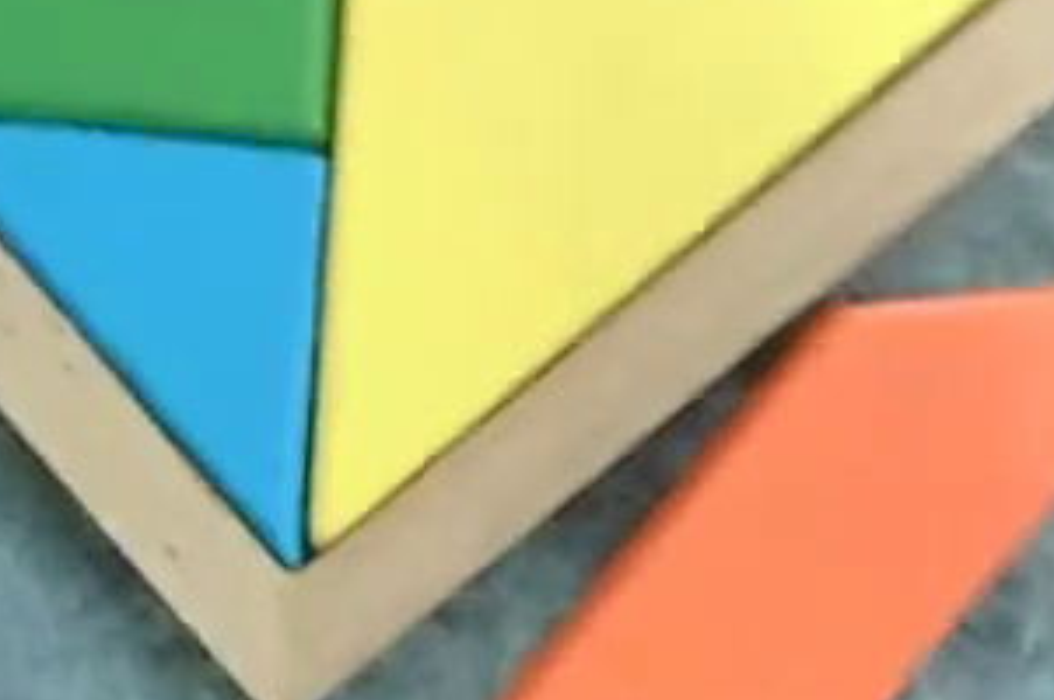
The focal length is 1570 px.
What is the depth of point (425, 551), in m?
0.131
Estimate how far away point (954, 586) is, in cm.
13.2
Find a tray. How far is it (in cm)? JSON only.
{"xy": [873, 194], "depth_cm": 13.0}
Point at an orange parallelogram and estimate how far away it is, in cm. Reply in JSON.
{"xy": [863, 516], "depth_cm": 13.1}
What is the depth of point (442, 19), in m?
0.126
